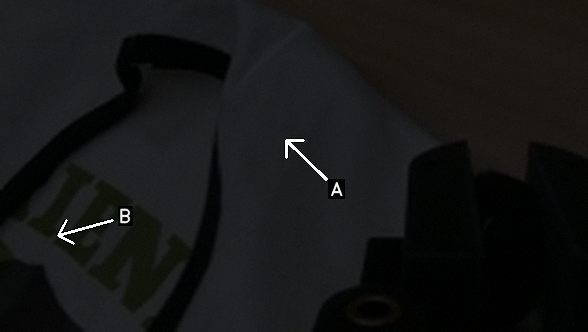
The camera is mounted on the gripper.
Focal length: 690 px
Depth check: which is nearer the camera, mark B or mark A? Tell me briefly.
Between mark B and mark A, the lens is nearest to mark A.
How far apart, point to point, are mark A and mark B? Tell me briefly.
The direct distance between mark A and mark B works out to 89 mm.
